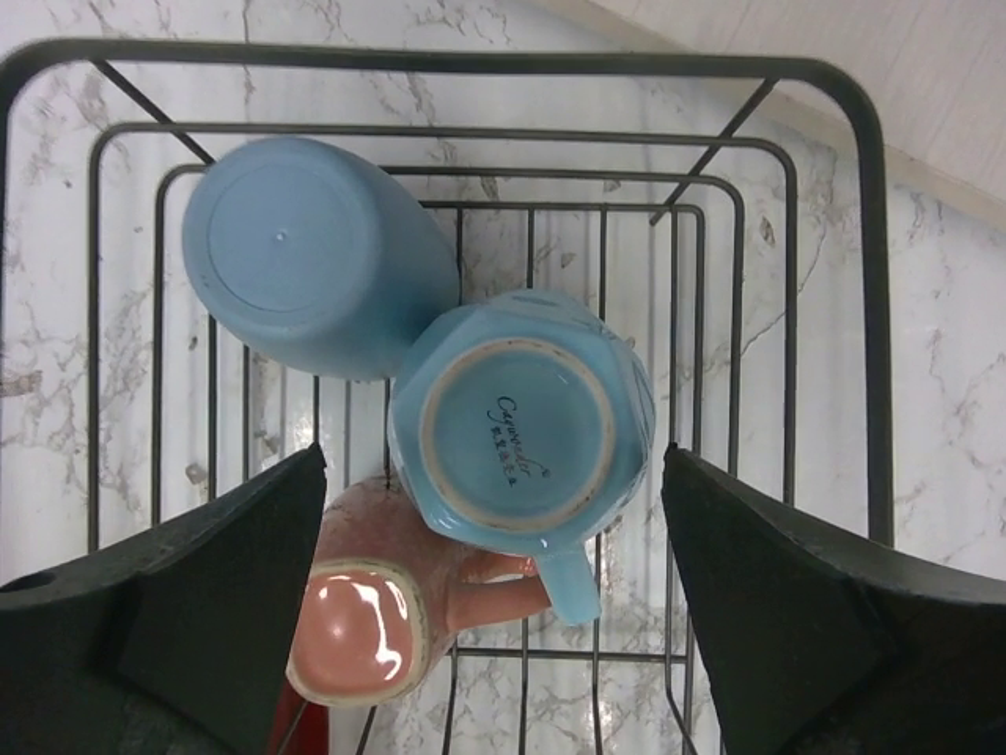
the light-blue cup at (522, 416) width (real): 7 cm
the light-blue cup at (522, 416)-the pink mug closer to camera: the light-blue cup
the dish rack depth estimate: 28 cm
